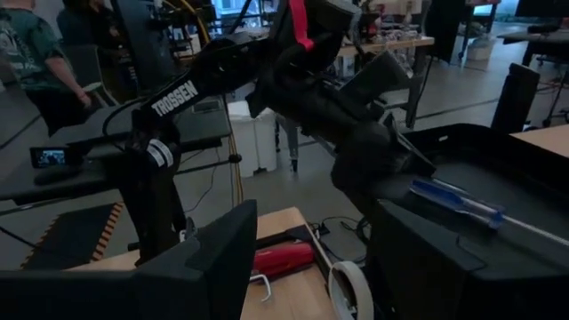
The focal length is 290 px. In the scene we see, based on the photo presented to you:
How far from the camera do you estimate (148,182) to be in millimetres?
483

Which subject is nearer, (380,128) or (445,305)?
(445,305)

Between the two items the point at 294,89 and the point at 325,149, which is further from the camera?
the point at 325,149

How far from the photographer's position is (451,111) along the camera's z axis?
3.140 meters

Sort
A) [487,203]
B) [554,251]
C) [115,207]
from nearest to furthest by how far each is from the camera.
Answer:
[554,251]
[487,203]
[115,207]

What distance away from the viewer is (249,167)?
8.288 ft

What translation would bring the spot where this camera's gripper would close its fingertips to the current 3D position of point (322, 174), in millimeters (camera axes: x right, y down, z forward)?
(298, 102, 2391)

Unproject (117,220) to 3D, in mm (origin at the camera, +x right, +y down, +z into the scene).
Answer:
(-1286, 451, 2171)

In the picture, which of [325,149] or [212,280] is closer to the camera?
[212,280]

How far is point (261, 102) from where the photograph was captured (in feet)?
1.056

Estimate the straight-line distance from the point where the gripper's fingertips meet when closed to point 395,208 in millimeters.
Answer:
29

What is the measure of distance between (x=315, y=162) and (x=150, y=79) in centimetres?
197.6

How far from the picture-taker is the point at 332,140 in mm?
310

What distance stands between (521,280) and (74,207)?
303.5 cm

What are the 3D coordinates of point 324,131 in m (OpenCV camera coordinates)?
(0.041, -0.032, 0.307)

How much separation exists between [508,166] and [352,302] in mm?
276

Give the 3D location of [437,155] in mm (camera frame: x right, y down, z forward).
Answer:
(211, -8, 400)

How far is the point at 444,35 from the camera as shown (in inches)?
175.74

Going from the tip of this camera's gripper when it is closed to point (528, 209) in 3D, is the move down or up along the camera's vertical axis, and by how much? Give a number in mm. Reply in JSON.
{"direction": "down", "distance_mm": 32}

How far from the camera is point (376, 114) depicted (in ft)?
0.998

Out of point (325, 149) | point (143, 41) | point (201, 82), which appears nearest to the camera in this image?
point (201, 82)

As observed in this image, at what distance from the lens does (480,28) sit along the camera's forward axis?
470.2 centimetres

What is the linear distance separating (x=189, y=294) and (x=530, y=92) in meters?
1.773

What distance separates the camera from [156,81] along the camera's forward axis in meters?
0.897

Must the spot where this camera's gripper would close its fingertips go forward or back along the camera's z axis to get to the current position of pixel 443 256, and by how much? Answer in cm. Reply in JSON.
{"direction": "back", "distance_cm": 4.5}

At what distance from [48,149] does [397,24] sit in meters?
2.381

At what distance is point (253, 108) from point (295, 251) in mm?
478
